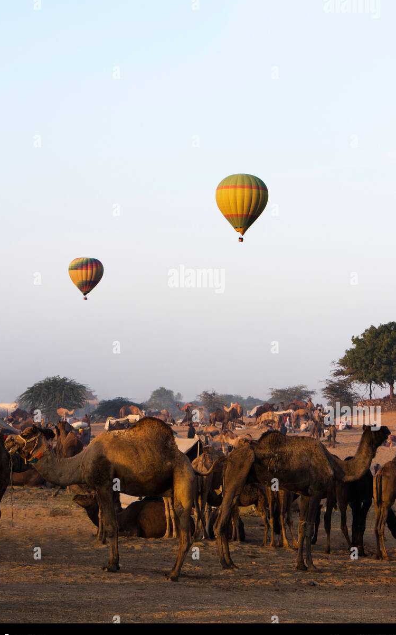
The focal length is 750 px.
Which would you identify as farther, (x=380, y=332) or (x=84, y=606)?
(x=380, y=332)

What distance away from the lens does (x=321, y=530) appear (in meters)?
21.2

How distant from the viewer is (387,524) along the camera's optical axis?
66.0ft

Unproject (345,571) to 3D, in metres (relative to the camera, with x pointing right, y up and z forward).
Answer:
(3.01, -5.21, 15.39)

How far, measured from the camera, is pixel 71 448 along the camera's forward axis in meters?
29.2

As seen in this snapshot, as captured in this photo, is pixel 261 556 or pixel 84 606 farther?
pixel 261 556

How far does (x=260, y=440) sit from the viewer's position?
15.8 m

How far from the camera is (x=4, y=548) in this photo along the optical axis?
1698 centimetres

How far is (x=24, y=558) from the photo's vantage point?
15547 mm

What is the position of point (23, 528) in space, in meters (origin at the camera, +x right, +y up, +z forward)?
(-4.68, -5.66, 20.13)

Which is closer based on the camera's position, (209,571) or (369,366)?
(209,571)

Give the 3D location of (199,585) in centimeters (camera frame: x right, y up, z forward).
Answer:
(2, -464, 1306)

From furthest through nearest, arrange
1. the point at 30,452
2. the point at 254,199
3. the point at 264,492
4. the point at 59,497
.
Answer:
the point at 254,199 > the point at 59,497 > the point at 264,492 > the point at 30,452

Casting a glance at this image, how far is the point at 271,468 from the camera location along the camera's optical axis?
15329 millimetres

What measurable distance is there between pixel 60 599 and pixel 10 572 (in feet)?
9.88

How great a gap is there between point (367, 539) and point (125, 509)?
20.9ft

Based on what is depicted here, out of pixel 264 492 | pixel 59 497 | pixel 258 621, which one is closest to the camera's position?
pixel 258 621

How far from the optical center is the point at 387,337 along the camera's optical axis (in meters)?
76.3

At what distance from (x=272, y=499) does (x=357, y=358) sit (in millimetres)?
61489

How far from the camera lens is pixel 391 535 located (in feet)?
68.2

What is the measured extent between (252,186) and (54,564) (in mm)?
31593

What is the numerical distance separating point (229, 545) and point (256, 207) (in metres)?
28.2
